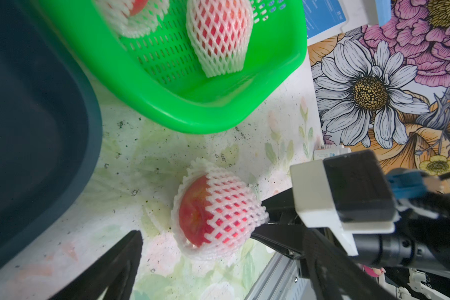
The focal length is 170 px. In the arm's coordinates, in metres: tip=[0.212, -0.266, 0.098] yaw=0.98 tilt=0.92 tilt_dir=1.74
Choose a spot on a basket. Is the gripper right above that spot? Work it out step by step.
Basket: pixel (124, 61)
Going straight down, the gripper lands at: (158, 209)
Error right in the image ~ -0.055 m
Error up in the image ~ 0.078 m
Image right, in the arm's axes = (cos(yaw), sin(yaw)) = (cos(0.98), sin(0.98)) = (0.557, 0.830)
Image up, in the arm's axes = (-sin(yaw), cos(yaw)) = (-0.830, 0.557)
Move = error right * image right + error up * image up = -0.055 * (0.557, 0.830) + 0.078 * (-0.830, 0.557) = (-0.095, -0.002) m
New position = tip + move = (0.212, -0.266) + (-0.095, -0.002) = (0.117, -0.268) m
Length of the move = sqrt((-0.095)**2 + (-0.002)**2) = 0.095 m
Lined up (within 0.02 m)? 0.095 >= 0.02, so no
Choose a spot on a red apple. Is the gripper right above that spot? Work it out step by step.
Red apple: pixel (194, 216)
Going straight down, the gripper lands at: (158, 209)
Error right in the image ~ 0.012 m
Error up in the image ~ 0.001 m
Image right, in the arm's axes = (cos(yaw), sin(yaw)) = (cos(0.98), sin(0.98)) = (0.557, 0.830)
Image up, in the arm's axes = (-sin(yaw), cos(yaw)) = (-0.830, 0.557)
Move = error right * image right + error up * image up = 0.012 * (0.557, 0.830) + 0.001 * (-0.830, 0.557) = (0.006, 0.011) m
New position = tip + move = (0.212, -0.266) + (0.006, 0.011) = (0.218, -0.255) m
Length of the move = sqrt(0.006**2 + 0.011**2) = 0.013 m
Lined up (within 0.02 m)? 0.013 < 0.02, so yes
